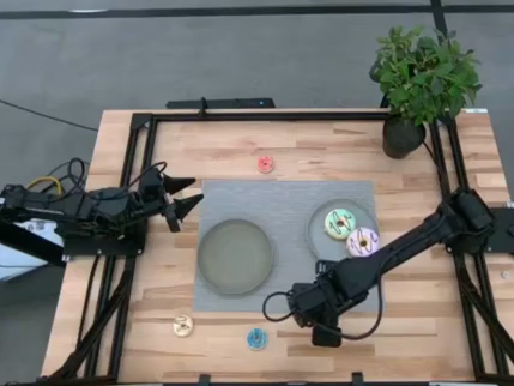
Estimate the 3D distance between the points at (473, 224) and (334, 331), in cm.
35.7
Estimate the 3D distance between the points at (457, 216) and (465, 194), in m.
0.043
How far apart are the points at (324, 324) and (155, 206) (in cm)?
45.6
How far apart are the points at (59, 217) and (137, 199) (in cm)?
21.6
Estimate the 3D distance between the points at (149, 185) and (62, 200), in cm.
20.7
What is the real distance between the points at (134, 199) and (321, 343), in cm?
51.3
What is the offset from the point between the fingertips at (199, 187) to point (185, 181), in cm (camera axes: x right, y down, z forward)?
-3.8, -1.4, 1.0
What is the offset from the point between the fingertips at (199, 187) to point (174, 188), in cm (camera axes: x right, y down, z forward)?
-6.5, 0.4, 1.3
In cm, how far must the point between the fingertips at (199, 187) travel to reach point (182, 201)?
6.7
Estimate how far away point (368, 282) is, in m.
0.668
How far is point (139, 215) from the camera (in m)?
0.859
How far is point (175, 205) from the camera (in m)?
0.846
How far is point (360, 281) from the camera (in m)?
0.673
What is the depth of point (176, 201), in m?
0.859
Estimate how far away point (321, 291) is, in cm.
71.5
